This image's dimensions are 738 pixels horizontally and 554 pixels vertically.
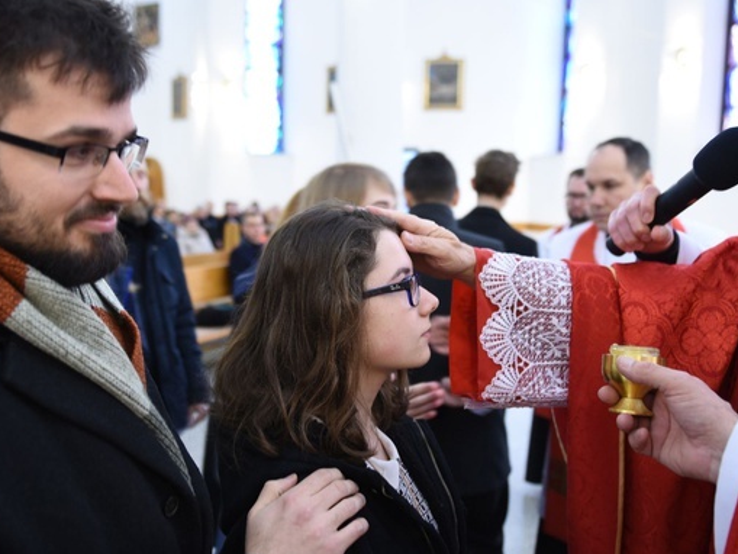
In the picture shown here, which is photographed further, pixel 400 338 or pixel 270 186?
pixel 270 186

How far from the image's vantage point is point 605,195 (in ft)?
13.9

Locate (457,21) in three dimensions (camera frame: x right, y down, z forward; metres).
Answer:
(1.81, -5.24, 16.50)

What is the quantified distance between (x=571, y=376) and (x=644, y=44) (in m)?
11.5

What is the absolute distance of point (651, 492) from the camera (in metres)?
1.67

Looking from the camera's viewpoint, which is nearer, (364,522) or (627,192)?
(364,522)

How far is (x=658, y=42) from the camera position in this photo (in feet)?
38.2

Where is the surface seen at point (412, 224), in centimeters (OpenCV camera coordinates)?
(10, -13, 191)

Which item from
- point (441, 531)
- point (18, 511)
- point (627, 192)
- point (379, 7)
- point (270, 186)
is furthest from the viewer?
point (270, 186)

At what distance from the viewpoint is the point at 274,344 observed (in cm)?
166

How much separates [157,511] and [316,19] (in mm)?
17098

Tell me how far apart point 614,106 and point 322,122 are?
684cm

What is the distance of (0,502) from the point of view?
0.98m

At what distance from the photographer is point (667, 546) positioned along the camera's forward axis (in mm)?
1658

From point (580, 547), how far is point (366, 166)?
192 cm

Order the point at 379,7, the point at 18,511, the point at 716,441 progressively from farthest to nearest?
the point at 379,7 > the point at 716,441 > the point at 18,511

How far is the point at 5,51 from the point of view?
42.9 inches

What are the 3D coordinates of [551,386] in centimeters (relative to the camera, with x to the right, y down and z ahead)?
(43, 26, 186)

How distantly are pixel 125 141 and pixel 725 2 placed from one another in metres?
11.0

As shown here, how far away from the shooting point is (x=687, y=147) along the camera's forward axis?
34.8 ft

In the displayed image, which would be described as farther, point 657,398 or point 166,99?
point 166,99

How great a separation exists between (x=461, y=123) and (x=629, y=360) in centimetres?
1547

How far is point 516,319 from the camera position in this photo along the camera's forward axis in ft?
6.13
